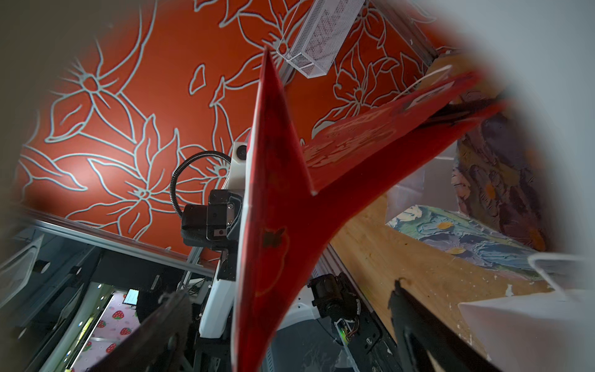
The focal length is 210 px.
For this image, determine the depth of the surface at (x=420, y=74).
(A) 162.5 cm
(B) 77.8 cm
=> B
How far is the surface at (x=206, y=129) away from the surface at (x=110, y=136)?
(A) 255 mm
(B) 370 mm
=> A
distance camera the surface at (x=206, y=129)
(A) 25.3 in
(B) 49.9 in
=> A
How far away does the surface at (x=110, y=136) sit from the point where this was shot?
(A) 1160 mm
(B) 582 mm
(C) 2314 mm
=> B
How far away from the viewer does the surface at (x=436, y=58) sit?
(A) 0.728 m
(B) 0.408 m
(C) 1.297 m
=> A
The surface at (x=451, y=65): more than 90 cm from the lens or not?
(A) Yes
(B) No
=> B
